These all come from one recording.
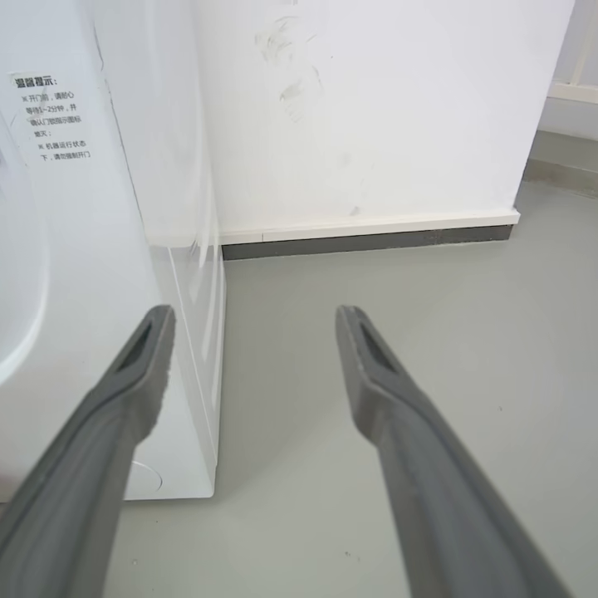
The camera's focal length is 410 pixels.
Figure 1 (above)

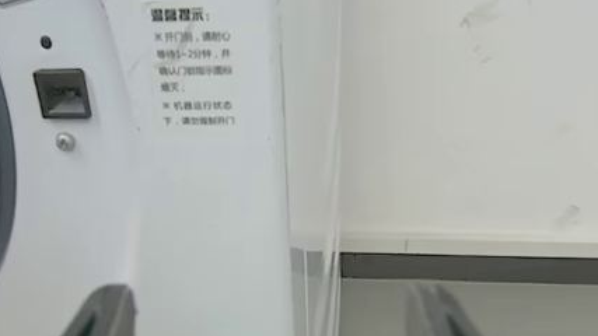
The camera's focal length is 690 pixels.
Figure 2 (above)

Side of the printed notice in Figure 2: left.
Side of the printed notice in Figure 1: left.
